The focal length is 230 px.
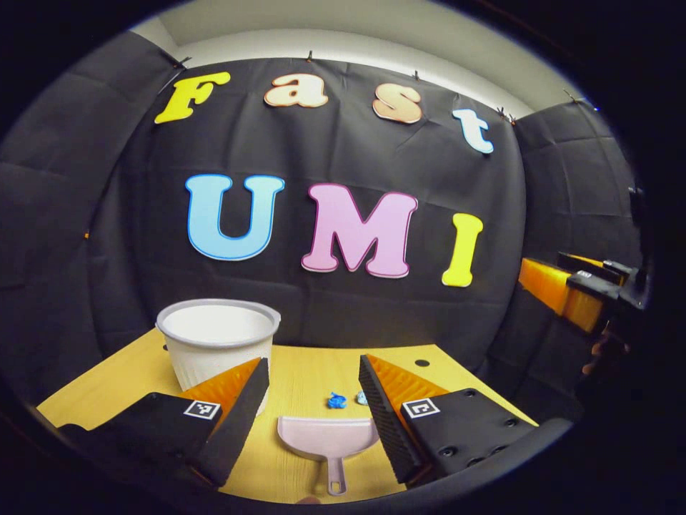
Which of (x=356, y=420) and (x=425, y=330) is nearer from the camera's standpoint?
(x=356, y=420)

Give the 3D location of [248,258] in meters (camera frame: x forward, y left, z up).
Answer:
(0.641, 0.282, -0.003)

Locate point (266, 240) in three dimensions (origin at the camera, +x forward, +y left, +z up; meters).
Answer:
(0.637, 0.221, 0.057)

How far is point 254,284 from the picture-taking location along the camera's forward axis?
0.659m

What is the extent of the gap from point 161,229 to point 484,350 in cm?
149.9

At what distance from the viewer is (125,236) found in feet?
1.722

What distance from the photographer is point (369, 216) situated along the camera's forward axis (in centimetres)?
65.3

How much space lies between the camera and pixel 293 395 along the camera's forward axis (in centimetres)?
42.8

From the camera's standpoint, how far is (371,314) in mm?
722

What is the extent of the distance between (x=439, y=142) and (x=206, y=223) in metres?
0.814

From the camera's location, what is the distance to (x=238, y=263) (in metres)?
0.639

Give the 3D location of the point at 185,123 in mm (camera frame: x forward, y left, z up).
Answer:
(505, 505, 528)

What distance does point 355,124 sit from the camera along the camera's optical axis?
621 mm

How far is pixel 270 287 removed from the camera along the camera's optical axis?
670mm

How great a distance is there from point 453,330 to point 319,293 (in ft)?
1.943

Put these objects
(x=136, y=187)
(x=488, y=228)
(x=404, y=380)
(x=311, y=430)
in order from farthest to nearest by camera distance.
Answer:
1. (x=488, y=228)
2. (x=136, y=187)
3. (x=311, y=430)
4. (x=404, y=380)

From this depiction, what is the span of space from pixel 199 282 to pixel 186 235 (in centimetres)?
17.9

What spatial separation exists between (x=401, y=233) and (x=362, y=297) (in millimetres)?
253

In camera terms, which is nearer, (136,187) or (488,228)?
(136,187)

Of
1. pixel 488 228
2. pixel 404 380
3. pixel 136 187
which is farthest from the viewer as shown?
pixel 488 228

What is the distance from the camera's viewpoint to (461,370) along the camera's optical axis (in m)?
0.587

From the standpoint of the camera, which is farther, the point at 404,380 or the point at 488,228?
the point at 488,228

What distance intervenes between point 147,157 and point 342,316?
92.4 cm
